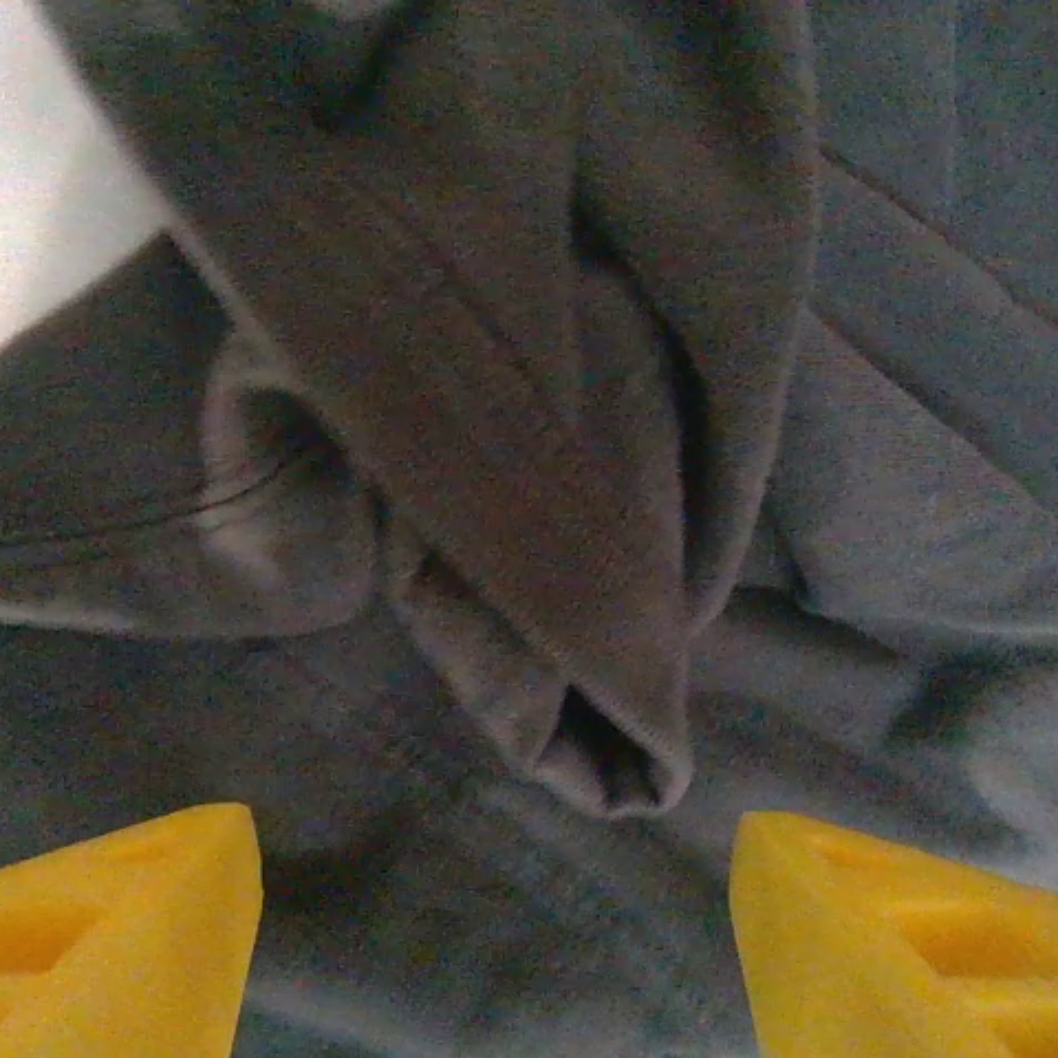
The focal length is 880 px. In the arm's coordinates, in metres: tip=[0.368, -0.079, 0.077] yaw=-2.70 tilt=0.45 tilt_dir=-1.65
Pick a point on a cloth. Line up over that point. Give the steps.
Cloth: at (455, 605)
Going straight down, the gripper lands at: (412, 704)
Error right in the picture ≈ 0.004 m
Error up in the picture ≈ 0.020 m
Picture right, in the arm's axes = (cos(yaw), sin(yaw)) = (cos(-2.70), sin(-2.70)) = (-0.904, -0.427)
Picture up, in the arm's axes = (-sin(yaw), cos(yaw)) = (0.427, -0.904)
Move = error right · picture right + error up · picture up = 0.004 · (-0.904, -0.427) + 0.020 · (0.427, -0.904) = (0.005, -0.020) m
New position = tip + move = (0.368, -0.079) + (0.005, -0.020) = (0.373, -0.099) m
Length of the move = √(0.005² + (-0.020)²) = 0.021 m
Lined up before the move (within 0.02 m)? 0.021 ≥ 0.02, so no
